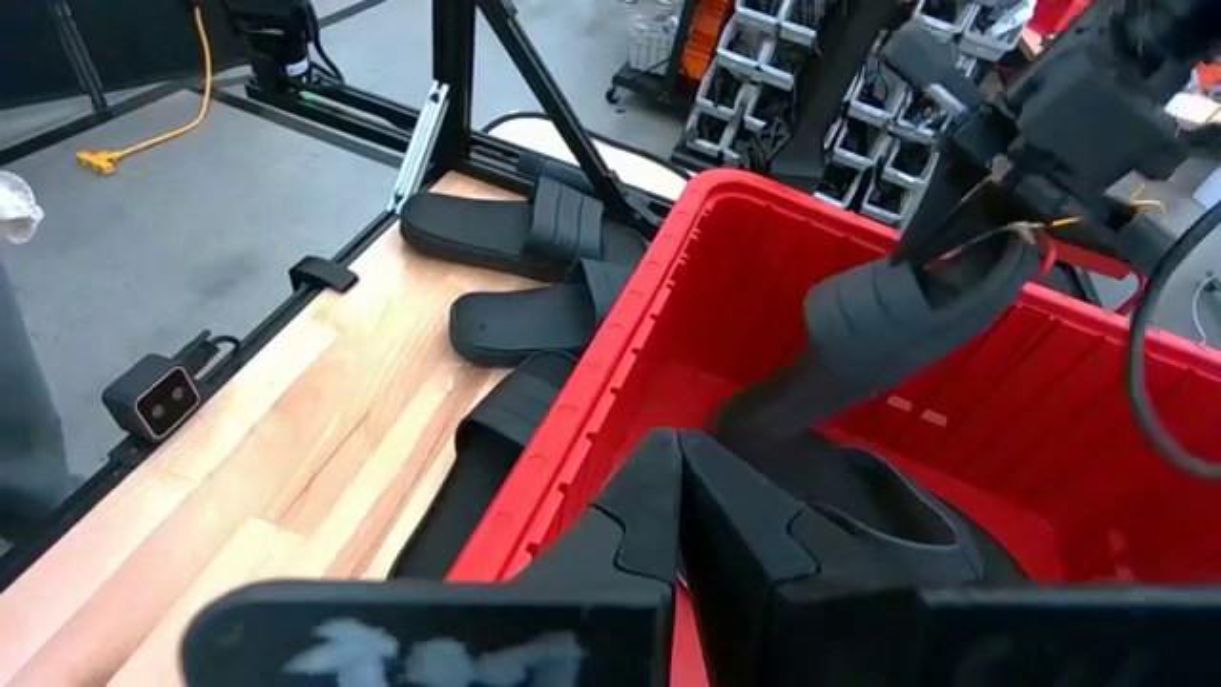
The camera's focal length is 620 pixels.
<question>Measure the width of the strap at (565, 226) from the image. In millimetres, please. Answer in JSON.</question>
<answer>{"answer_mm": 72}</answer>
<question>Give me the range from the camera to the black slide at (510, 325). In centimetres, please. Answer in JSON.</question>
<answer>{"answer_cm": 57.1}</answer>
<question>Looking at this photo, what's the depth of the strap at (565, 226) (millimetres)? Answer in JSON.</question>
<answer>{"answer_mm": 627}</answer>
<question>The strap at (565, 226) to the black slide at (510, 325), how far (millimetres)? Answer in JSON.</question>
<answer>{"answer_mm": 126}</answer>
